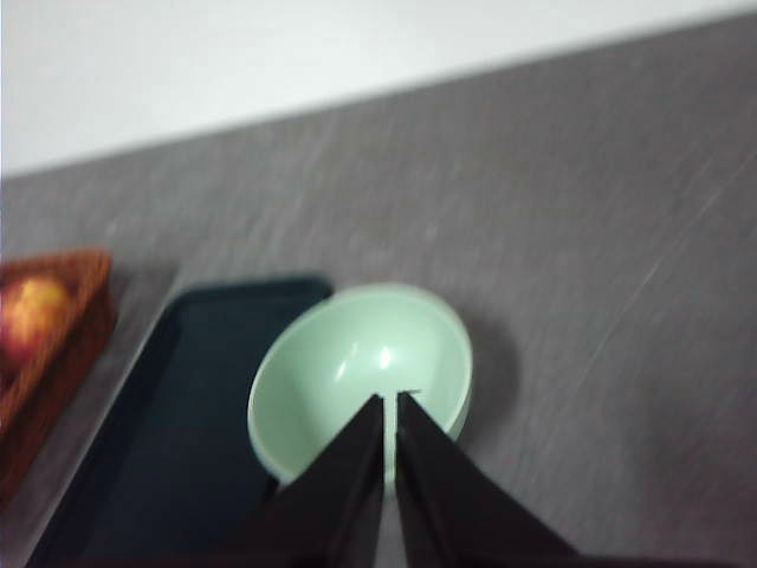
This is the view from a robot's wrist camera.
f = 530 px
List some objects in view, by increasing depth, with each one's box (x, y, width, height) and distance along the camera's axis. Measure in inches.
1. light green bowl: [247, 284, 225, 206]; 14.5 in
2. dark tray: [30, 278, 301, 288]; 14.7 in
3. brown wicker basket: [0, 248, 116, 262]; 16.2 in
4. red and yellow fruit: [0, 276, 71, 97]; 17.7 in

